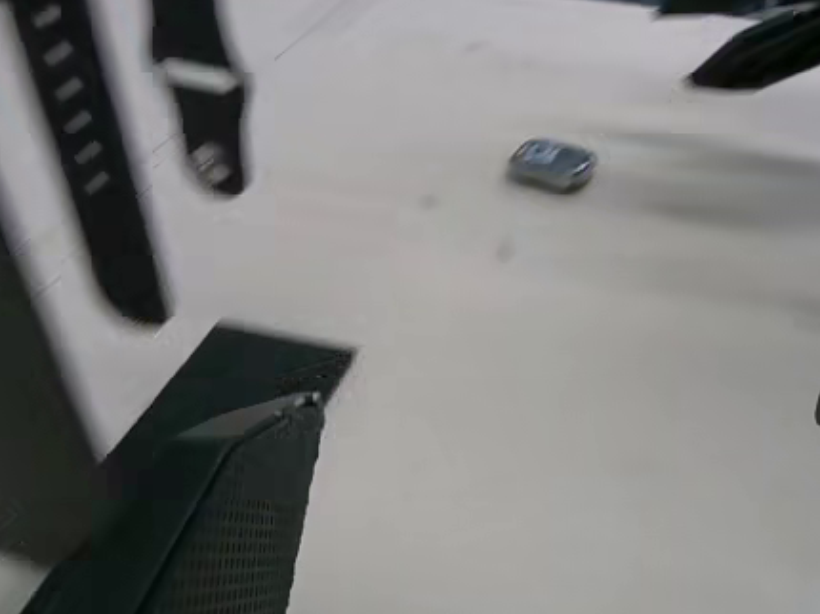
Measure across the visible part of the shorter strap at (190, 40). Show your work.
Actual size ≈ 1.6 cm
Edge pixels: (152, 50), (223, 33)
Size in pixels = √((223 − 152)² + (50 − 33)²) = 73 px
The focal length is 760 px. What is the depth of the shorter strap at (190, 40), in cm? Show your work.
Distance from the camera = focal length × actual size / size in pixels = 760 × 1.6 / 73 = 16.7 cm
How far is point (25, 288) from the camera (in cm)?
13.8
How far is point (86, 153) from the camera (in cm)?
14.6
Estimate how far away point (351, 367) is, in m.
0.28
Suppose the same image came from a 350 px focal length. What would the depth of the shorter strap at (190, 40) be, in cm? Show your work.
Distance from the camera = focal length × actual size / size in pixels = 350 × 1.6 / 73 = 7.7 cm
